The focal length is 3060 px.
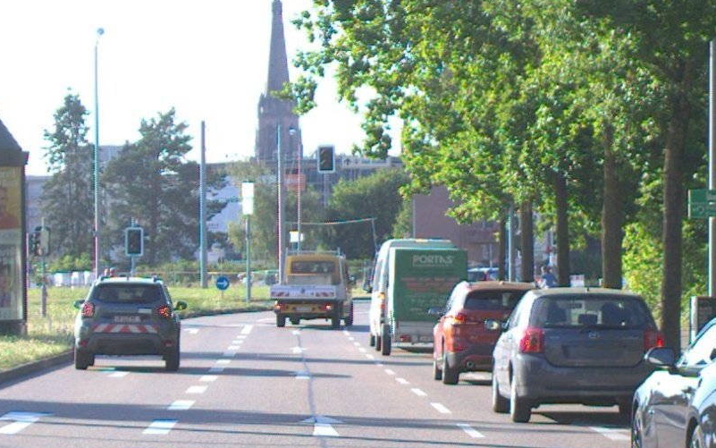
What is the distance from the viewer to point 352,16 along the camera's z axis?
5814cm

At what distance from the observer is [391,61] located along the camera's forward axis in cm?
5808

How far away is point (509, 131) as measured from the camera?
229ft

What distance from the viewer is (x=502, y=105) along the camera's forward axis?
227 feet

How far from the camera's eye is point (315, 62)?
62831 millimetres

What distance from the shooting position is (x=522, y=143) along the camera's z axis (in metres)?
69.4

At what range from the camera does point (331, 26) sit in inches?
2313

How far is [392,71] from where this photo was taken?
58880 millimetres
